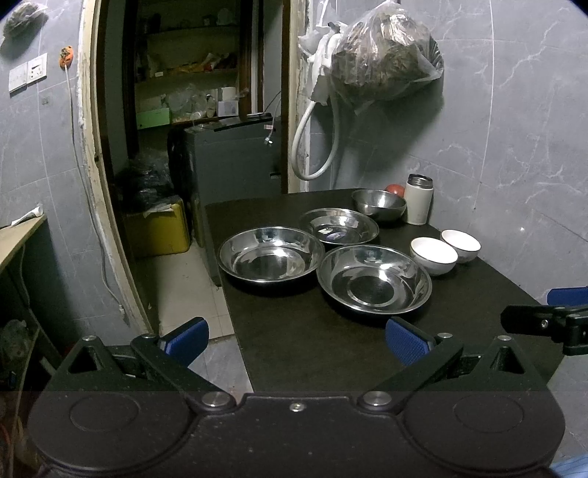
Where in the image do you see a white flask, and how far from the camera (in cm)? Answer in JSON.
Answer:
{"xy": [419, 199], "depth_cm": 57.7}

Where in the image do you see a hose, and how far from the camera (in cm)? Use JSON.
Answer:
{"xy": [296, 147], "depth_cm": 80.6}

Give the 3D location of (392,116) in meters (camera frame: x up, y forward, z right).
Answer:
(0.366, 0.653, 0.254)

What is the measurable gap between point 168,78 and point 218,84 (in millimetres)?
403

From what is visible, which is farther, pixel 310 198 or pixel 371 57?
pixel 310 198

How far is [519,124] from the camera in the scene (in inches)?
13.14

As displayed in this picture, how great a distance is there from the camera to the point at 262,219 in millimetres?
603

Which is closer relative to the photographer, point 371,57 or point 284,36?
point 371,57

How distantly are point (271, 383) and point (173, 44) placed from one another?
7.331ft

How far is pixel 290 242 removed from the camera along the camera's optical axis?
48.1 centimetres

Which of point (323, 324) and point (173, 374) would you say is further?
point (323, 324)

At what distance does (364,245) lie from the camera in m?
0.452

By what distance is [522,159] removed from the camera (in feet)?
1.151

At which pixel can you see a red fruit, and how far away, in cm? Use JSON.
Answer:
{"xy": [396, 188], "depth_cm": 64.5}

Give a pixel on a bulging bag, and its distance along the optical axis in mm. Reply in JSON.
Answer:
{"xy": [382, 59], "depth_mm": 450}

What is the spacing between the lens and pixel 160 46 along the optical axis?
4.643 feet

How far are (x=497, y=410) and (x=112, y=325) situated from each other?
1297 mm

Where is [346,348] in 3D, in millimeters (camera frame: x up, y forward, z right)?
(-113, 304, 55)

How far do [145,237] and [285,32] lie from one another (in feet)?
4.996

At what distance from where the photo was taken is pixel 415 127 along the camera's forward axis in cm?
58.9

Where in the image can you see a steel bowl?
(379, 203)

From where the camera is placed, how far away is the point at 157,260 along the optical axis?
1.775 meters

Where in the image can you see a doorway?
(184, 129)
